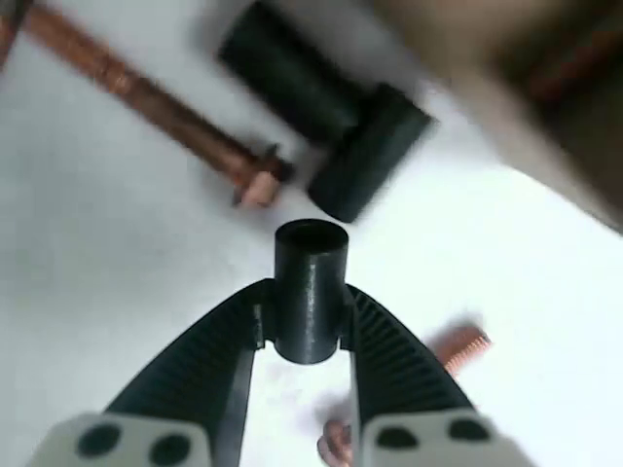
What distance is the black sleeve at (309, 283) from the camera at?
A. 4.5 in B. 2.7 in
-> A. 4.5 in
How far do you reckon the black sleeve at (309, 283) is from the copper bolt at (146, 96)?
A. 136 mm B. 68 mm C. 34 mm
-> B. 68 mm
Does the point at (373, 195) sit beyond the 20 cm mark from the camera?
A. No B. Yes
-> A. No
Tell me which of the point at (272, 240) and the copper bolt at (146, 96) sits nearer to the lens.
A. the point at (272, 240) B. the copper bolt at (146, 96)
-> B. the copper bolt at (146, 96)
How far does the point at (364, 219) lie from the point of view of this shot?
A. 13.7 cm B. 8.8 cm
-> A. 13.7 cm
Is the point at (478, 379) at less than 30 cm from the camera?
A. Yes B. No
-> A. Yes
